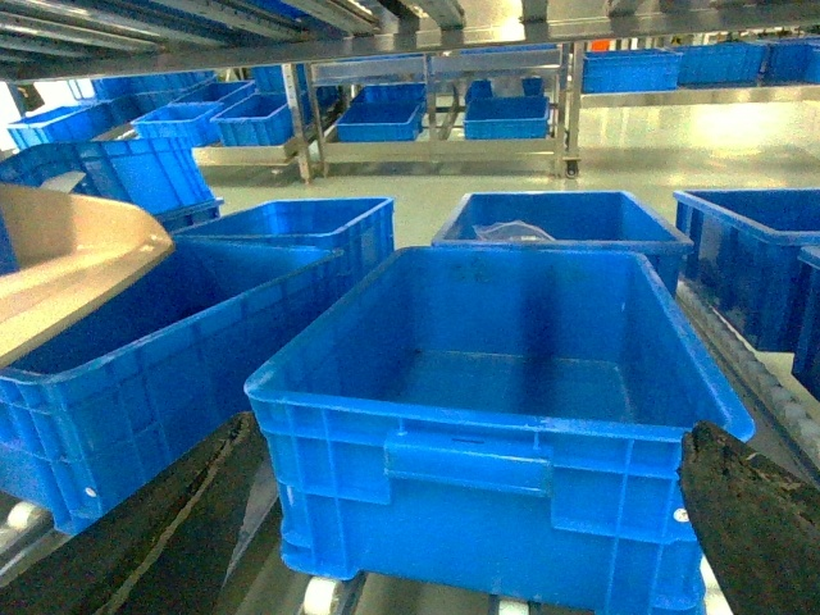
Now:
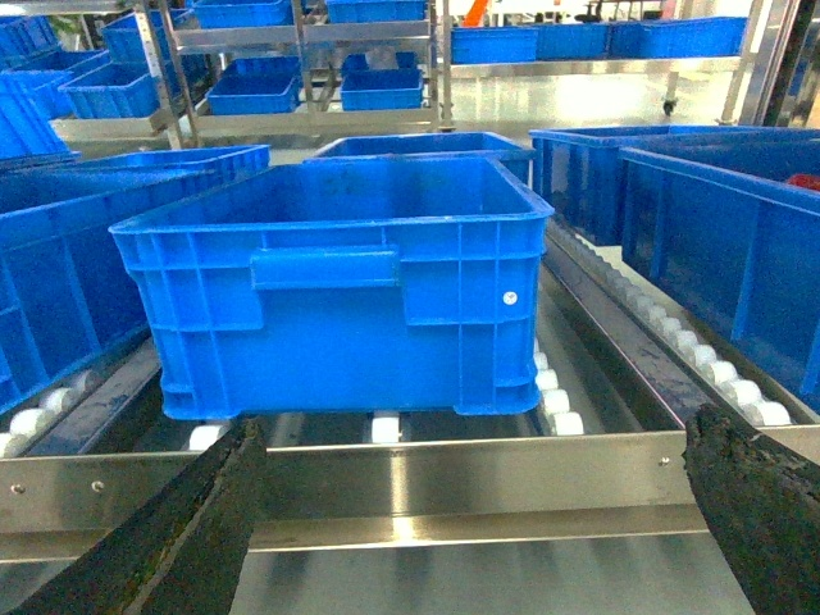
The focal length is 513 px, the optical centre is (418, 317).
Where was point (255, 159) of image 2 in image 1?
[380, 215]
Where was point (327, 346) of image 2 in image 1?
[457, 530]
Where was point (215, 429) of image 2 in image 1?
[331, 586]
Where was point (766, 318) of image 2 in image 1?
out of view
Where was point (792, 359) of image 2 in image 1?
out of view
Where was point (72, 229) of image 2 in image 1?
[210, 338]
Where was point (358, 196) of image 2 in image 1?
[486, 283]
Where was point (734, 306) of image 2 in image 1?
out of view
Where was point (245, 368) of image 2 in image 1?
[367, 534]
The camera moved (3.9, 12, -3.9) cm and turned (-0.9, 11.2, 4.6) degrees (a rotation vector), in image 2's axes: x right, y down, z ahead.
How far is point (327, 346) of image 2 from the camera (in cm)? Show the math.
Same point in image 1: (457, 530)
Lens distortion: small
With the camera's turn undone = (457, 530) rotated by (0.9, -11.2, -4.6) degrees = (373, 521)
Shift in y = 521 - 346 = 175 px
Pixels from centre = 521 - 317 = 204 px
Depth = (focal length * move down - pixels from centre * move ahead) / shift = (513 * 12 - 204 * (-3.9)) / 175 = (6156 - (-795.6)) / 175 = 6951.6 / 175 = 39.7 cm
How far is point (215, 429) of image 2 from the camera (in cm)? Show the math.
Same point in image 1: (331, 586)
Lens distortion: small
With the camera's turn undone = (331, 586) rotated by (0.9, -11.2, -4.6) degrees = (247, 599)
Shift in y = 599 - 429 = 170 px
Pixels from centre = 599 - 317 = 282 px
Depth = (focal length * move down - pixels from centre * move ahead) / shift = (513 * 12 - 282 * (-3.9)) / 170 = (6156 - (-1099.8)) / 170 = 7255.8 / 170 = 42.7 cm
